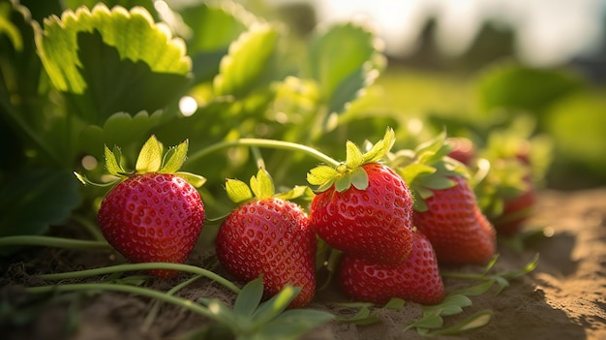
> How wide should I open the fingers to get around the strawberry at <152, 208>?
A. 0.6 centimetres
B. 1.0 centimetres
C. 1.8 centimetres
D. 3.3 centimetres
D
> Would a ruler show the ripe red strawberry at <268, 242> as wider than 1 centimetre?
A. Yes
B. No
A
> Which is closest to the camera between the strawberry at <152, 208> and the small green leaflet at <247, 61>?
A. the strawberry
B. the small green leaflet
A
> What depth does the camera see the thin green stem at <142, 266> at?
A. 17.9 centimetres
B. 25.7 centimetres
B
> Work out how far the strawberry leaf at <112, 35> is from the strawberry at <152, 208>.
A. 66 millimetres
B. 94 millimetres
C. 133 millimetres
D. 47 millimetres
A
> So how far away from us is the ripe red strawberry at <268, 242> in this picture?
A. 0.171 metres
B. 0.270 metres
B
